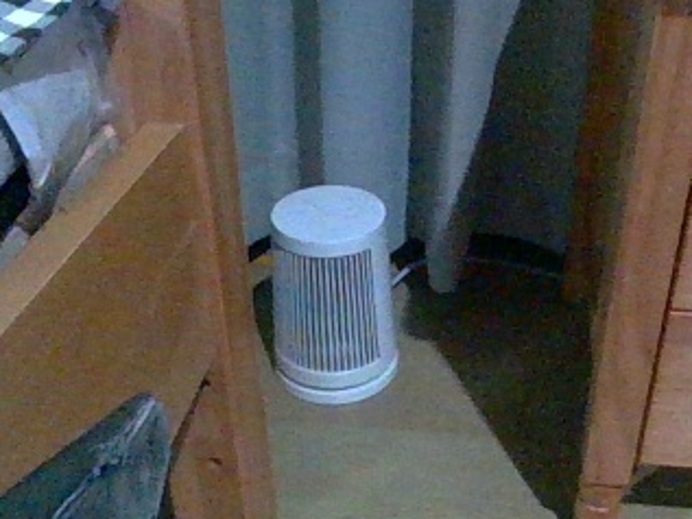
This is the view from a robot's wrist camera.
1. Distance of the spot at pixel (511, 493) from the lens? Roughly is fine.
~78 centimeters
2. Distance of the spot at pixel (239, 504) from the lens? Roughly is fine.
~64 centimeters
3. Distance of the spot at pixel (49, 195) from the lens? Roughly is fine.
~40 centimeters
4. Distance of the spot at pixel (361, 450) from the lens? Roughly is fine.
~83 centimeters
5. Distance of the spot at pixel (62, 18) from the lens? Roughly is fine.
~40 centimeters
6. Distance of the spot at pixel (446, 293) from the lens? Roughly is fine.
~101 centimeters
